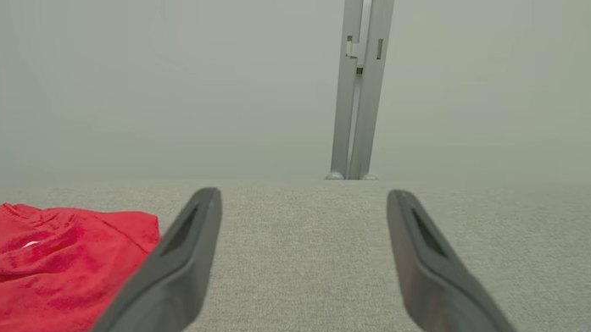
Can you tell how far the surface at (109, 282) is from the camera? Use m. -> 0.261 m.
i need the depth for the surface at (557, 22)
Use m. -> 0.738 m.
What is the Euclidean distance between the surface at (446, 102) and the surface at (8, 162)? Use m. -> 0.835 m.
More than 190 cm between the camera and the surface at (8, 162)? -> No.
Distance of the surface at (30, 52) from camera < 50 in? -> Yes.
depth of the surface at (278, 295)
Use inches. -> 11.8 in.
